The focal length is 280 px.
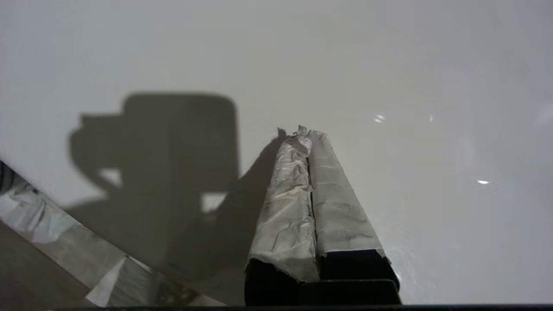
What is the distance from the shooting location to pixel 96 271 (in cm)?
65.5

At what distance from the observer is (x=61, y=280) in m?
0.593

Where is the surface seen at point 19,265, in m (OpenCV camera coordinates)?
(-0.494, 0.204, 0.532)

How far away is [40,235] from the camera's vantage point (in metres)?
0.594

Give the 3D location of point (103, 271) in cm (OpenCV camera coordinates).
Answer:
(-41.3, 26.9, 66.1)

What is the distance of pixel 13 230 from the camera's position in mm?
576

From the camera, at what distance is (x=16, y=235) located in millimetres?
576

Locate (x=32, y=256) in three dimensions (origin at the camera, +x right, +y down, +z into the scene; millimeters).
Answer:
(-507, 202, 574)

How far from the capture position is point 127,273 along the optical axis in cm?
60.7

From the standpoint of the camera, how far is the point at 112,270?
670mm

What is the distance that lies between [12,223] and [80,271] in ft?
0.564

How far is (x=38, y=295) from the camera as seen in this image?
1.699 ft

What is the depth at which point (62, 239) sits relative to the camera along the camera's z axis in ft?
2.020
